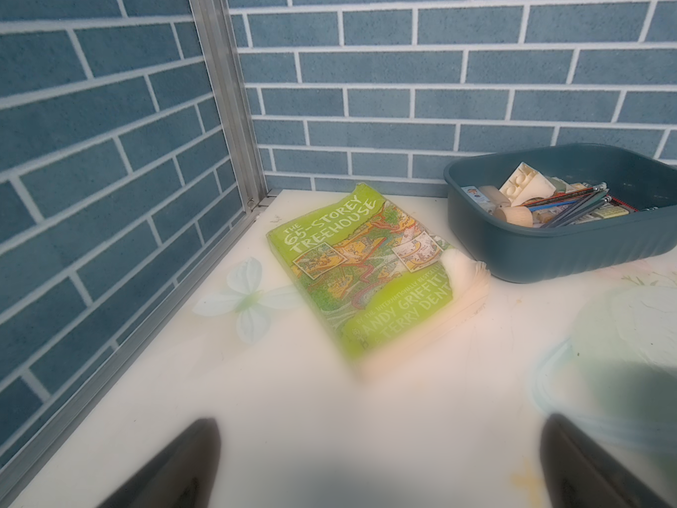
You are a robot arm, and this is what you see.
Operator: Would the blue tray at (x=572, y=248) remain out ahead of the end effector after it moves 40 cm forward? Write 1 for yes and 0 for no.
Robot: 0
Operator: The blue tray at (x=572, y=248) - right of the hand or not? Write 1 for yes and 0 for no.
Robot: 1
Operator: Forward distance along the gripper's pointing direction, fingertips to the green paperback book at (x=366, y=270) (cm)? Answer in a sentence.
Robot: Moving straight along its axis, the tool tip reaches the level of the green paperback book at (x=366, y=270) after 18.9 cm.
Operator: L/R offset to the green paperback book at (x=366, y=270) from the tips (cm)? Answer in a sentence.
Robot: The sideways correction needed to align the end effector with the green paperback book at (x=366, y=270) is 1.1 cm left.
